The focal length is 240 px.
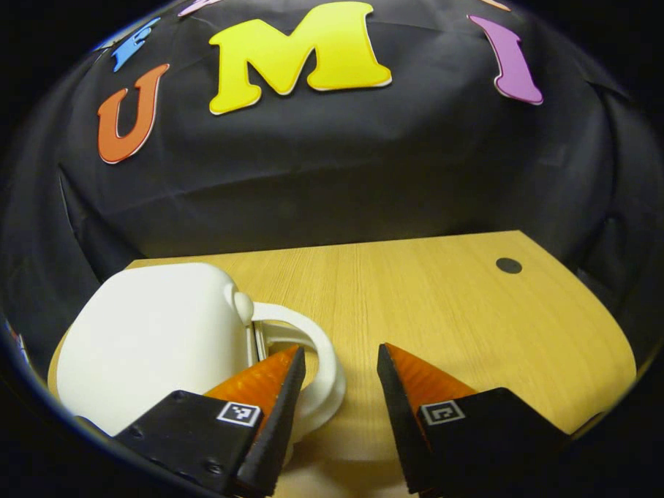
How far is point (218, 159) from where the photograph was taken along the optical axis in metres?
0.363

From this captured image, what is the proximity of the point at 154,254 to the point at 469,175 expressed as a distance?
765mm

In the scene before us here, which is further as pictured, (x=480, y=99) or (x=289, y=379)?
(x=480, y=99)

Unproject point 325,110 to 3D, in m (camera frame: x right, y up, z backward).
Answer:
(-0.015, 0.257, -0.318)

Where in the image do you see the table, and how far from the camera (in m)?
(436,306), 0.280 m

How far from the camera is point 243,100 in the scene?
307mm

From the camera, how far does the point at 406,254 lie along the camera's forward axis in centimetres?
40.0

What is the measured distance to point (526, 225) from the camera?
0.404 meters

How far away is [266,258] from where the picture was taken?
0.447 metres

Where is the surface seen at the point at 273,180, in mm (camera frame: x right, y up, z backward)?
(-104, 136, -385)

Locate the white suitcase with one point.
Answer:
(151, 336)

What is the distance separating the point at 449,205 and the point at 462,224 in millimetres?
60

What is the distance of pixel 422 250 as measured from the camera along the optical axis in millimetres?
405

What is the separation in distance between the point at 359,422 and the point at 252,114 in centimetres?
50.2

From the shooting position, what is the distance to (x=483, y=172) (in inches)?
13.92

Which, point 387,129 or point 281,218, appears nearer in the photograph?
point 387,129

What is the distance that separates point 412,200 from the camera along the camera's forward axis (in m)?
0.396

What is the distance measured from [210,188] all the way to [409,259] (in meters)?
0.402

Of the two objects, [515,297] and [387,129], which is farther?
[387,129]
